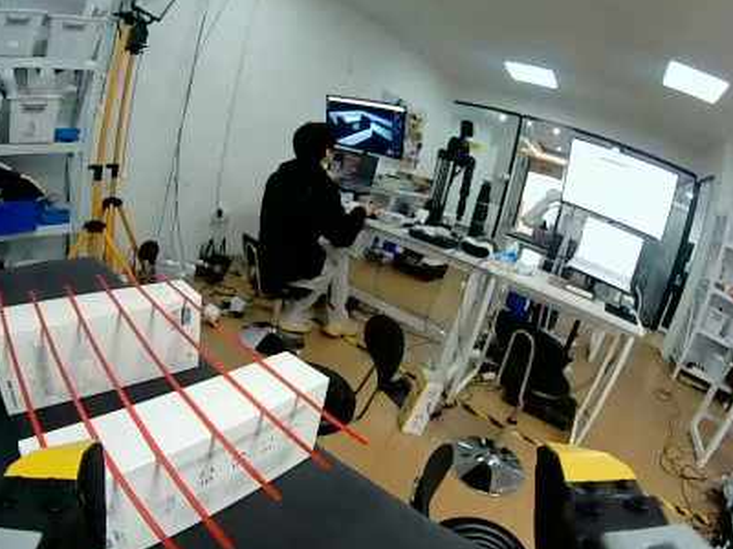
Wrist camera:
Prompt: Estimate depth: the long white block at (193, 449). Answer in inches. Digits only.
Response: 9.4

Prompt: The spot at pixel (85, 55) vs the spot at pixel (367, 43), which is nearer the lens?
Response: spot at pixel (85, 55)

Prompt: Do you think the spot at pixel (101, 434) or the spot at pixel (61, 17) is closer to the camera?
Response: spot at pixel (101, 434)

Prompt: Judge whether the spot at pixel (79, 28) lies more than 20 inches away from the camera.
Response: yes

